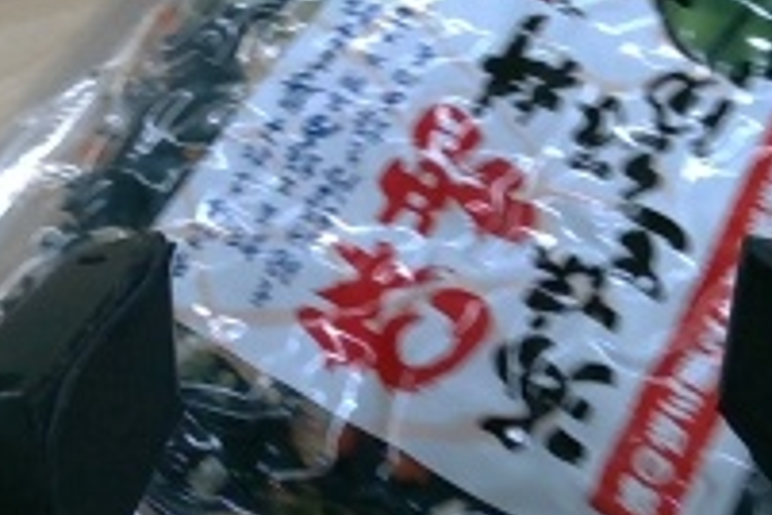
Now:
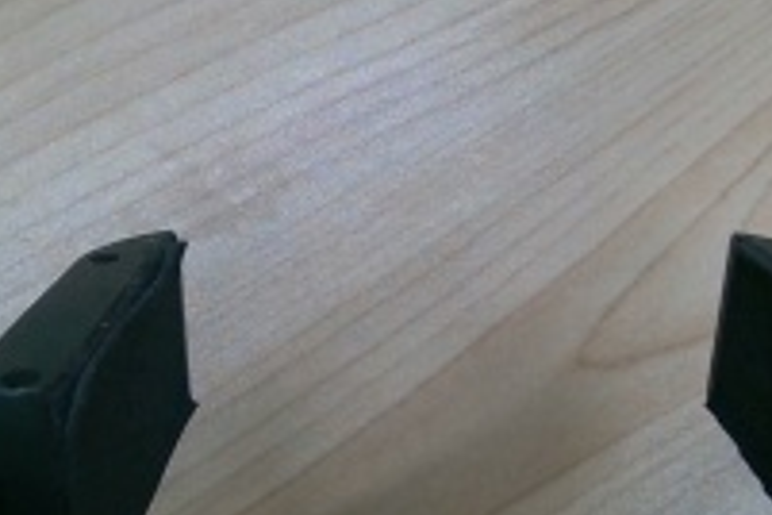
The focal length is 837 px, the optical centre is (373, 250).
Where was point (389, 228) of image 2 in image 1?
hidden
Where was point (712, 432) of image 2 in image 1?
out of view
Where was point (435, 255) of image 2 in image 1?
out of view
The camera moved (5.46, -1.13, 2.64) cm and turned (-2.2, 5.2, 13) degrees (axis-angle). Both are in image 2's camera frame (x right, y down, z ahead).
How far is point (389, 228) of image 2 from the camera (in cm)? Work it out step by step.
In image 1: hidden, so can't triangulate
Depth by eye: about 13.2 cm
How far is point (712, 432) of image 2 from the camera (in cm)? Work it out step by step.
In image 1: out of view, so can't triangulate
Depth by eye: about 12.3 cm
